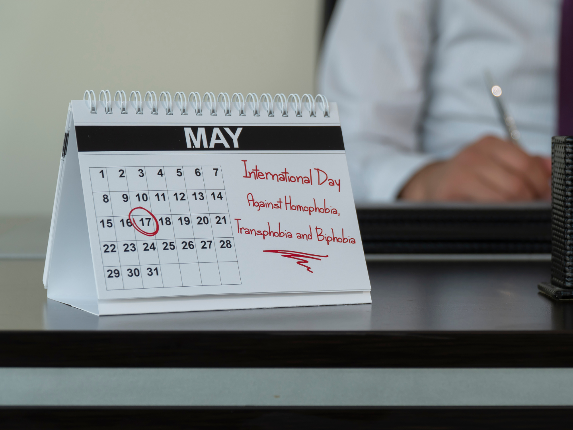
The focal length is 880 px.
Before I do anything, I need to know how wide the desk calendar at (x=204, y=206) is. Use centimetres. It measures about 16.7 cm.
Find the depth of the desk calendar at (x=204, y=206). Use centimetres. It's about 49.2 cm away.
